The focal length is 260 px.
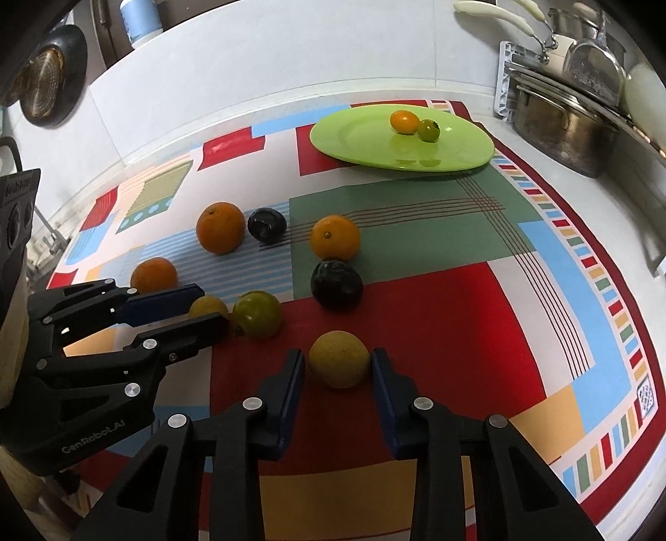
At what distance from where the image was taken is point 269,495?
0.091 metres

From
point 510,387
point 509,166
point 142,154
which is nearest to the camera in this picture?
point 510,387

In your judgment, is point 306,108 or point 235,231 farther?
point 306,108

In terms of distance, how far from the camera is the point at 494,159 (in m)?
0.239

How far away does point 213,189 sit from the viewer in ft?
0.846

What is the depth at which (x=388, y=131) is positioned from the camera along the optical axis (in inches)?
11.02

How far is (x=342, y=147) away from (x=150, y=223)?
244mm

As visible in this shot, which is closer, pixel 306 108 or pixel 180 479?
pixel 180 479

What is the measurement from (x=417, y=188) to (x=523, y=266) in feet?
0.374

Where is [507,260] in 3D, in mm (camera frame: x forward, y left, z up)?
(154, -122, 18)

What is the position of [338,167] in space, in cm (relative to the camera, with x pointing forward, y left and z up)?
(24.3, -0.2, 12.2)

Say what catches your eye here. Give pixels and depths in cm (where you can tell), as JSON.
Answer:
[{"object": "small orange fruit", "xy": [405, 122], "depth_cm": 25.6}, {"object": "greenish fruit", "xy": [257, 319], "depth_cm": 12.7}, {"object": "steel pot", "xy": [562, 129]}, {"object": "patterned mat", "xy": [437, 316], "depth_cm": 13.8}, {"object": "green plate", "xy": [354, 133], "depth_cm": 28.2}]

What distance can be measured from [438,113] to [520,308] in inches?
12.23

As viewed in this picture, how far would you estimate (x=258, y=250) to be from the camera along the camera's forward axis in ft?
0.611

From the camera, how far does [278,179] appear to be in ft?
0.803

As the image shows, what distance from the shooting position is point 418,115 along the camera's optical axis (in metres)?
0.296

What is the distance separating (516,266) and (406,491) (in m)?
0.158

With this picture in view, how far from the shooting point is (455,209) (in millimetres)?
189
